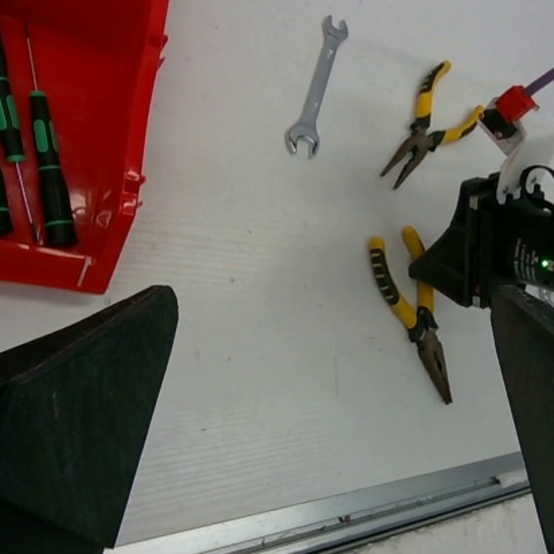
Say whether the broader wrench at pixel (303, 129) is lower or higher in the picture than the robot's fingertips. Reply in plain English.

The broader wrench at pixel (303, 129) is higher in the picture.

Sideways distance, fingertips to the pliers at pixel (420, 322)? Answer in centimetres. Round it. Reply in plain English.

For the fingers to line up with the pliers at pixel (420, 322), the hand should shift 6 cm right.

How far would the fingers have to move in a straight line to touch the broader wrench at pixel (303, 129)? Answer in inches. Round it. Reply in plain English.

Distance from the claw tips to the broader wrench at pixel (303, 129) is estimated at 12 in.

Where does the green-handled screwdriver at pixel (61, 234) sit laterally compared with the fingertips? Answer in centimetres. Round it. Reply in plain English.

The left-right offset of the green-handled screwdriver at pixel (61, 234) with respect to the end effector is 17 cm left.

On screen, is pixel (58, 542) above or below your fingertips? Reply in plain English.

In the picture, pixel (58, 542) is below the fingertips.

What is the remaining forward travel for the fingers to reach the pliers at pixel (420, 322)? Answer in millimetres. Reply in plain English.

Looking down the gripper's axis, the fingertips are behind the pliers at pixel (420, 322) by 153 mm.

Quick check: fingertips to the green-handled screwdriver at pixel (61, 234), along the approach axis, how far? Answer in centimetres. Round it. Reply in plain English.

Only counting the approach direction, the green-handled screwdriver at pixel (61, 234) is forward of the fingertip plane by 12 cm.

